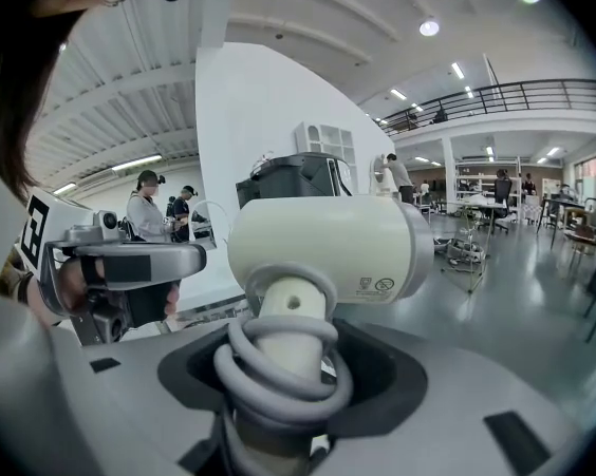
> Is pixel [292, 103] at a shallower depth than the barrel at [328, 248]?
No.
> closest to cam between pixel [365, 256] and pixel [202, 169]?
Pixel [365, 256].
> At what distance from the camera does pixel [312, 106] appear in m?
About 2.10 m.
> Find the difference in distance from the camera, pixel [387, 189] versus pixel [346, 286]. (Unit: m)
About 3.06 m.
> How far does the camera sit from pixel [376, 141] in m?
About 2.89 m.
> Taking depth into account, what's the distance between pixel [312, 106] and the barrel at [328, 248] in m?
About 2.90 m.
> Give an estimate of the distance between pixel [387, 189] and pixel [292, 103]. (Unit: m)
About 2.50 m.
